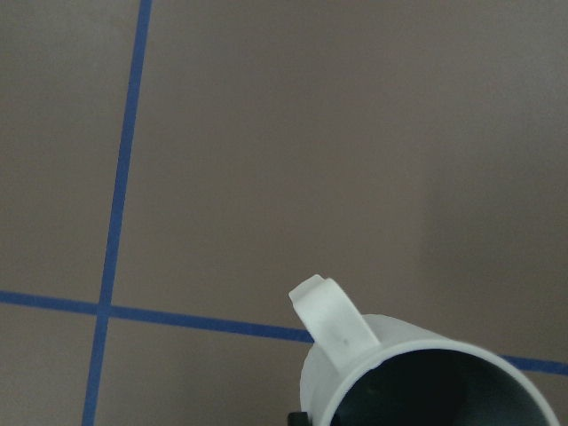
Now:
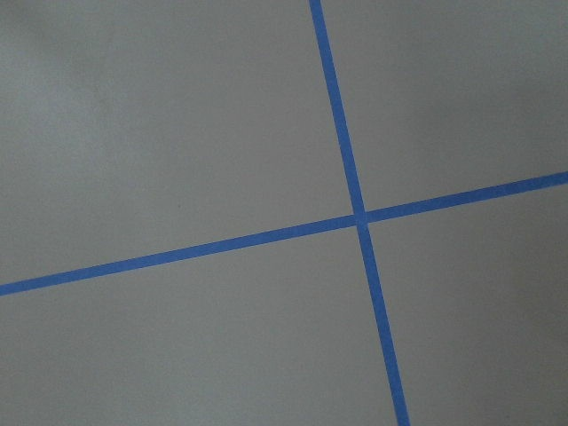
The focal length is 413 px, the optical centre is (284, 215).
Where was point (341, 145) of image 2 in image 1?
[114, 229]
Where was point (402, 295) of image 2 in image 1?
[119, 401]
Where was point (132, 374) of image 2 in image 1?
out of view
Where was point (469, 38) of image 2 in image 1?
[273, 168]
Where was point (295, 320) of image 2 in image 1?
[8, 390]
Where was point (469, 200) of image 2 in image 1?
[216, 328]
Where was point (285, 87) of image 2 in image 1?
[80, 151]
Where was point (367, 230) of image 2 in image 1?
[109, 324]
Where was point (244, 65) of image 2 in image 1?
[48, 113]
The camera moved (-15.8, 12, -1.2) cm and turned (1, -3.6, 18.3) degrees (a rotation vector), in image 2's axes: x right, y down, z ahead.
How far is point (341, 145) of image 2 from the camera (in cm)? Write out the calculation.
In image 1: (114, 229)
Lens distortion: small
With the camera's turn undone = (114, 229) rotated by (-1, 3.6, -18.3) degrees = (157, 283)
Shift in x = 157 - 341 = -184 px
Pixels from centre = 157 - 284 = -127 px
Depth = (focal length * move right - pixels from centre * move ahead) / shift = (413 * (-15.8) - (-127) * (-1.2)) / (-184) = (-6525.4 - 152.4) / (-184) = -6677.8 / (-184) = 36.3 cm
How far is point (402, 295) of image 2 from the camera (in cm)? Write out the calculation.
In image 1: (119, 401)
Lens distortion: small
With the camera's turn undone = (119, 401) rotated by (-1, 3.6, -18.3) degrees = (213, 444)
Shift in x = 213 - 402 = -189 px
Pixels from centre = 213 - 284 = -71 px
Depth = (focal length * move right - pixels from centre * move ahead) / shift = (413 * (-15.8) - (-71) * (-1.2)) / (-189) = (-6525.4 - 85.2) / (-189) = -6610.6 / (-189) = 35.0 cm
